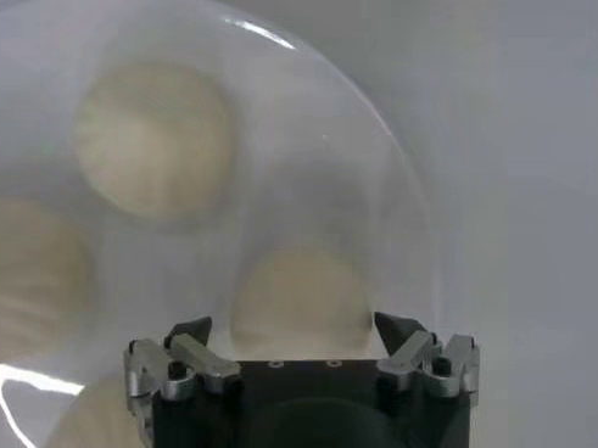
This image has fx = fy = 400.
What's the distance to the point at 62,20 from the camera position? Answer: 20 cm
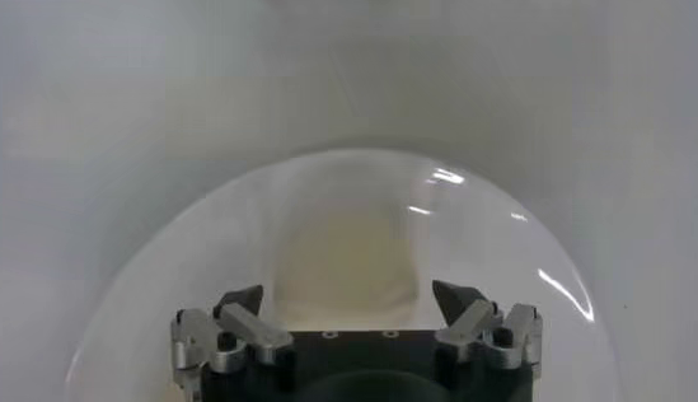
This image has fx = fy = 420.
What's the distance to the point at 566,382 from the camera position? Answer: 27 cm
